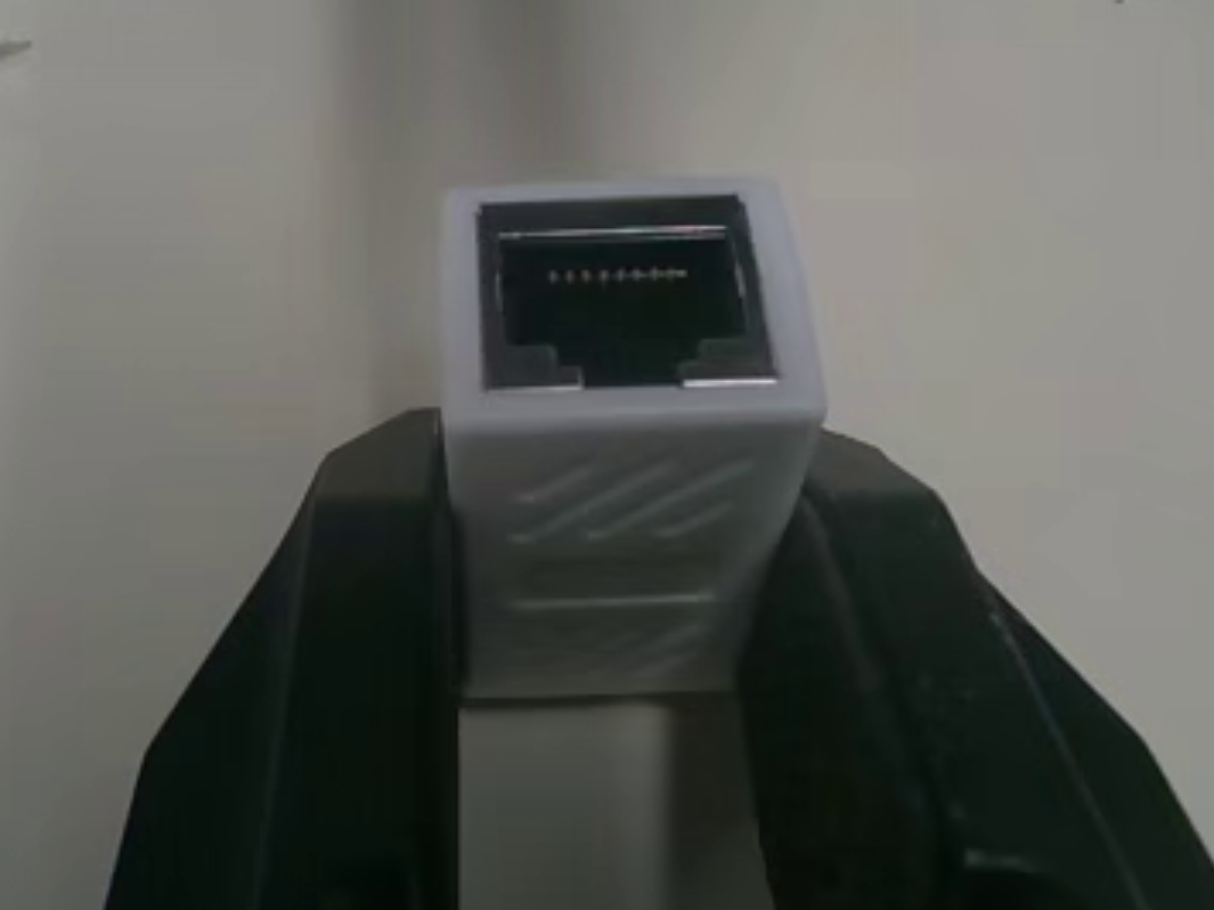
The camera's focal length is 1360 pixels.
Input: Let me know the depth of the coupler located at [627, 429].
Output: Approximately 73 millimetres.
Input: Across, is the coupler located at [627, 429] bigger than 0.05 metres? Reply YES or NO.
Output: NO
